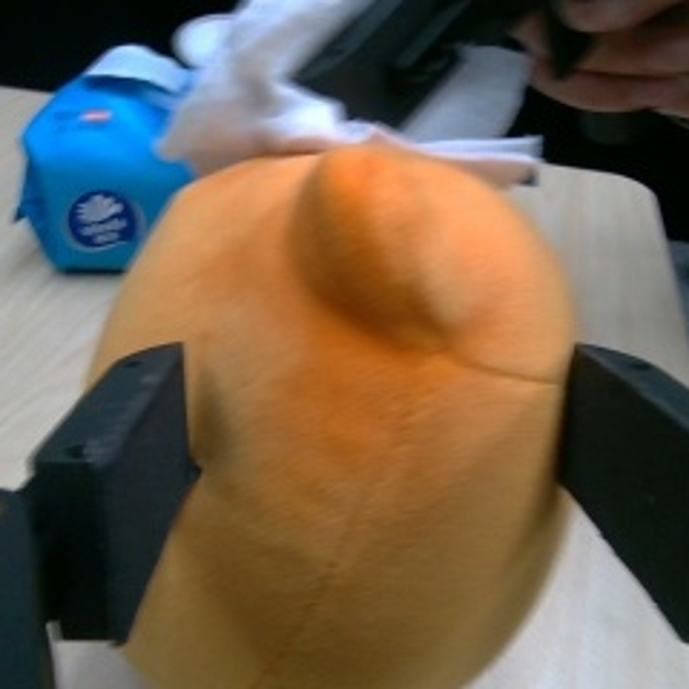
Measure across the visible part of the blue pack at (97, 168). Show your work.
True span ≈ 10.9 cm
Edges: (42, 245), (173, 64)
Span in the image = sqrt((173 - 42)^2 + (245 - 64)^2) = 223 px
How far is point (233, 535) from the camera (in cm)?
8.7
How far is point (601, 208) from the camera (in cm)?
37.7
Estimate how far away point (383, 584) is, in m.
0.08
